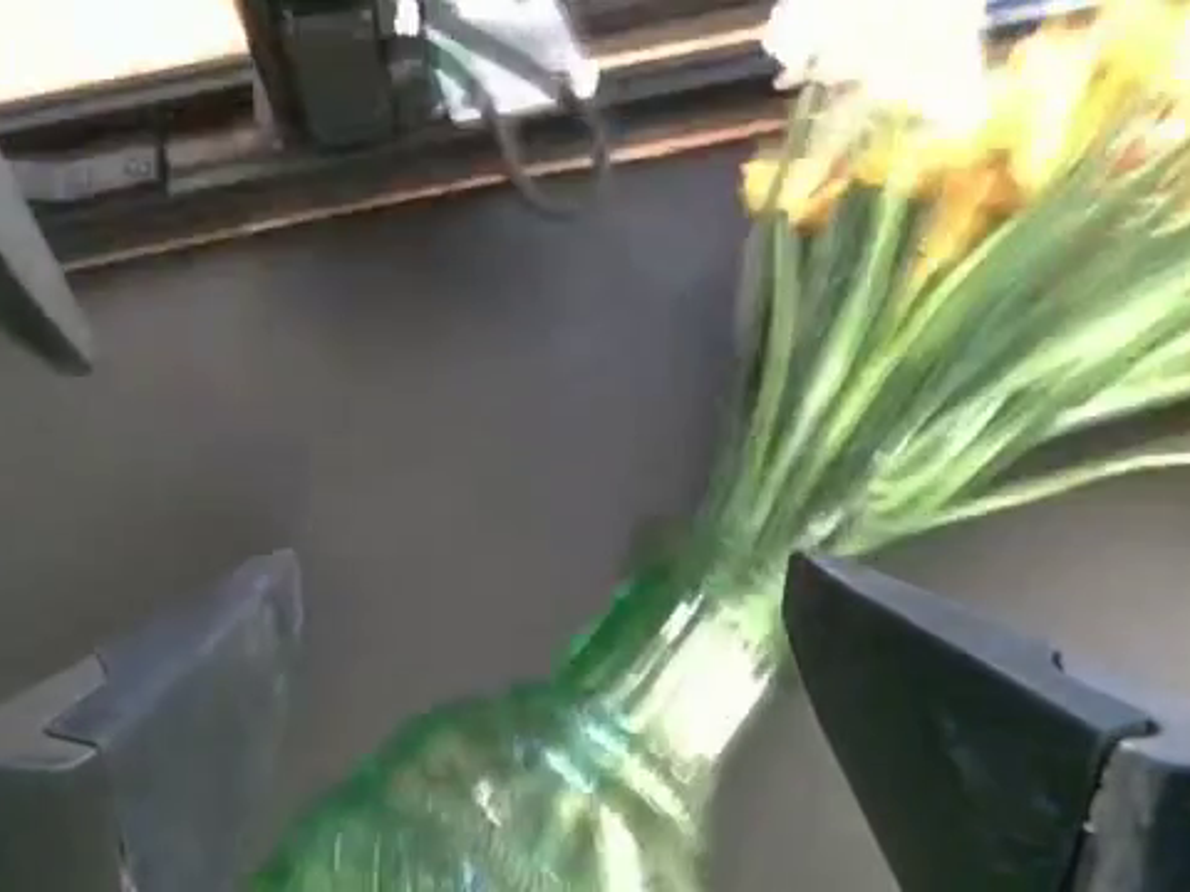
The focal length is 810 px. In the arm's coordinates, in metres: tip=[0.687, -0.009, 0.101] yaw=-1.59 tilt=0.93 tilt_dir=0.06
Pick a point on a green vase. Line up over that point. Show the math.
Green vase: pixel (539, 789)
Spot straight below the gripper: (568, 691)
Offset right in the picture ≈ -0.006 m
Offset up in the picture ≈ -0.019 m
Picture right, in the arm's axes = (cos(yaw), sin(yaw)) = (cos(-1.59), sin(-1.59)) = (-0.019, -1.000)
Picture up, in the arm's axes = (-sin(yaw), cos(yaw)) = (1.000, -0.019)
Move = offset right × picture right + offset up × picture up = -0.006 × (-0.019, -1.000) + (-0.019) × (1.000, -0.019) = (-0.019, 0.006) m
New position = tip + move = (0.687, -0.009) + (-0.019, 0.006) = (0.668, -0.003) m
Length of the move = √((-0.019)² + 0.006²) = 0.01992 m
Lined up before moving (within 0.02 m)? 0.01992 < 0.02, so yes
